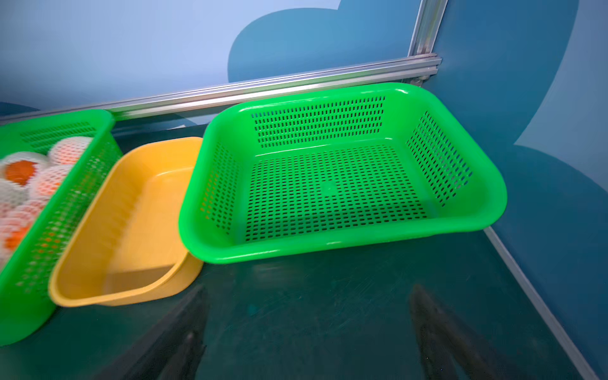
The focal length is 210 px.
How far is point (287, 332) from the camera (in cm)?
25.7
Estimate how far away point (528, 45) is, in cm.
24.5
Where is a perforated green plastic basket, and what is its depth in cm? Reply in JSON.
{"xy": [351, 167], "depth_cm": 39.6}
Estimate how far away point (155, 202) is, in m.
0.388
